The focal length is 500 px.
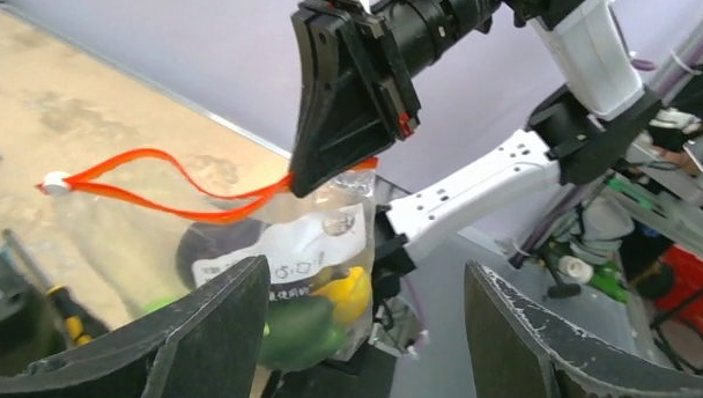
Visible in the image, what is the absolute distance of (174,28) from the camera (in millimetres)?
836

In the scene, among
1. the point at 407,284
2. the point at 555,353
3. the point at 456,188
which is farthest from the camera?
the point at 407,284

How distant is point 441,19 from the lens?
0.330m

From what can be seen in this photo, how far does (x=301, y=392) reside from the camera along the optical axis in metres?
0.549

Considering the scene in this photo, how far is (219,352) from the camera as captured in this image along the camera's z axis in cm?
10.5

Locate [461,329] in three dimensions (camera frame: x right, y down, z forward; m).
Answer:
(0.160, 0.187, 0.712)

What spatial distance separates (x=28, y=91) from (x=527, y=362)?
2.673 feet

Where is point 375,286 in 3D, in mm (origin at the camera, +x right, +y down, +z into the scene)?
(27, 94, 543)

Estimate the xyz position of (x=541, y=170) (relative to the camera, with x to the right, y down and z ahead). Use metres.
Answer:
(0.206, -0.030, 0.523)

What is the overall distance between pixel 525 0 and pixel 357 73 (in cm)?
13.5

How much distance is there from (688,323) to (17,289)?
276.3cm

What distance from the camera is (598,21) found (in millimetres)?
390

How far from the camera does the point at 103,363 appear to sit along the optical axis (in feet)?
0.247

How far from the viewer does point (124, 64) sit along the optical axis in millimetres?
900

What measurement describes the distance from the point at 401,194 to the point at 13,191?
56.1 centimetres

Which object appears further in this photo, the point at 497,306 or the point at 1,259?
the point at 1,259

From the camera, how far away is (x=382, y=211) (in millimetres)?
577

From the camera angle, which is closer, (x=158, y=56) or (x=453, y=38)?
(x=453, y=38)

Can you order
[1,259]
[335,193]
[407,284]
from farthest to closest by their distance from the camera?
1. [407,284]
2. [335,193]
3. [1,259]

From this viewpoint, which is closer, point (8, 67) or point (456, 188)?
point (456, 188)

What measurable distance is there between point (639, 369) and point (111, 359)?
77mm

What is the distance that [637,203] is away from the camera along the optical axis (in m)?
1.184

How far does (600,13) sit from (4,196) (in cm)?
64.2
